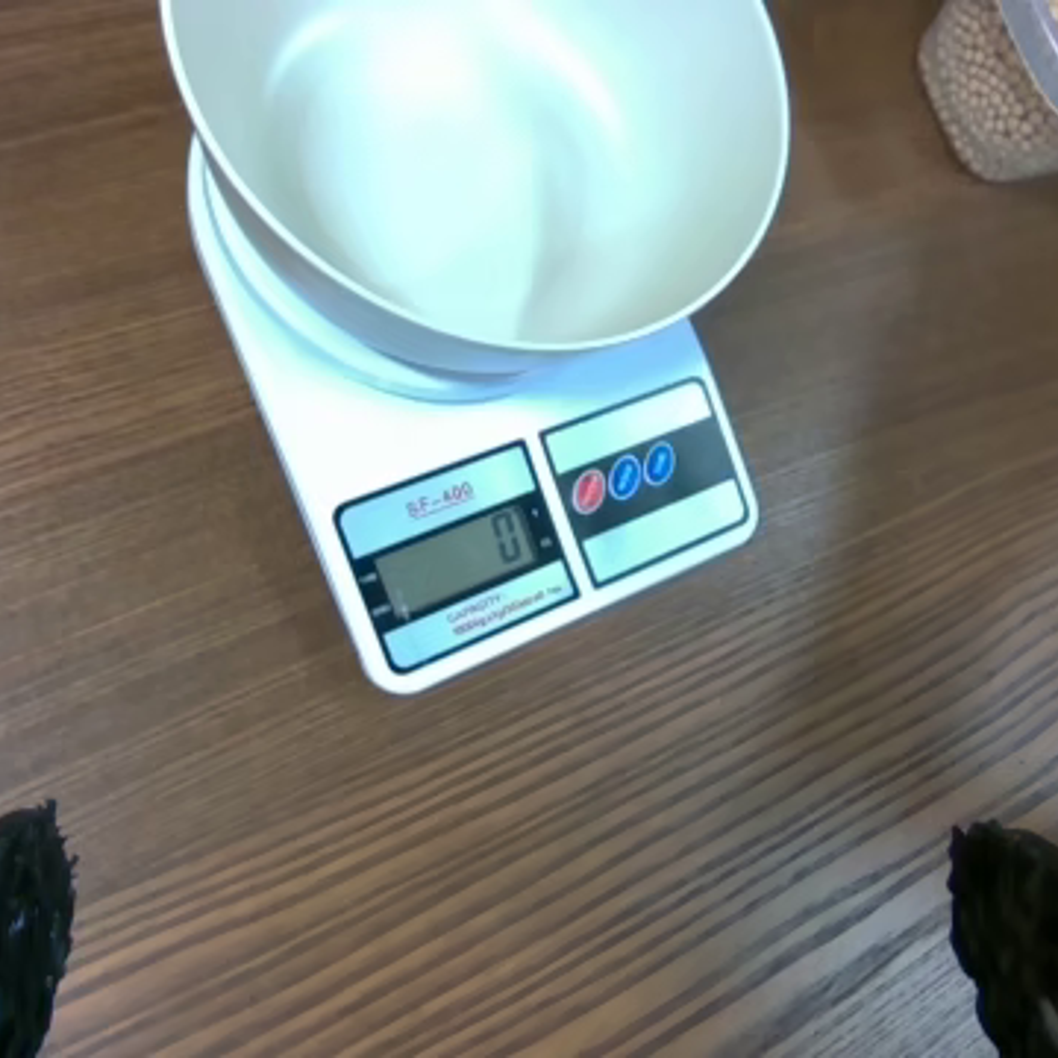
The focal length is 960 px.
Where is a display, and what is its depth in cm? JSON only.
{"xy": [430, 571], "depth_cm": 29.7}
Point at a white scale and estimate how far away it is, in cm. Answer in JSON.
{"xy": [509, 501], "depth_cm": 30.8}
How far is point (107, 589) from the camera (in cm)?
28.3
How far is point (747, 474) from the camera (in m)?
0.362
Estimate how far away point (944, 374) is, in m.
0.403
